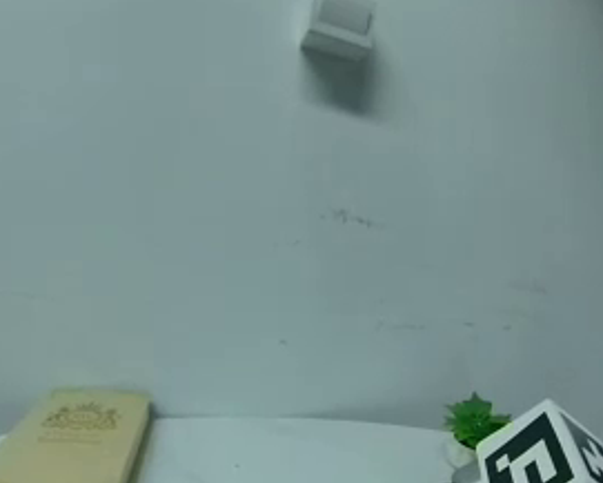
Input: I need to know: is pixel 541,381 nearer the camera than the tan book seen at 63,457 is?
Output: no
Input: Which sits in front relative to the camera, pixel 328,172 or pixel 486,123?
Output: pixel 328,172
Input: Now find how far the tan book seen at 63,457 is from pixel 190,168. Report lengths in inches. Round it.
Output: ~15 in
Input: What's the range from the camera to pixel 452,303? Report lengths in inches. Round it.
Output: ~22 in
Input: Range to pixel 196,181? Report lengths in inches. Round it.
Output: ~17 in
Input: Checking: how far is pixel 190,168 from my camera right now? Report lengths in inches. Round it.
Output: ~17 in
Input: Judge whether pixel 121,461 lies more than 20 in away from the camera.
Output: no
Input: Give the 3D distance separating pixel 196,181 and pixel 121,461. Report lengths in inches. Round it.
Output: ~14 in
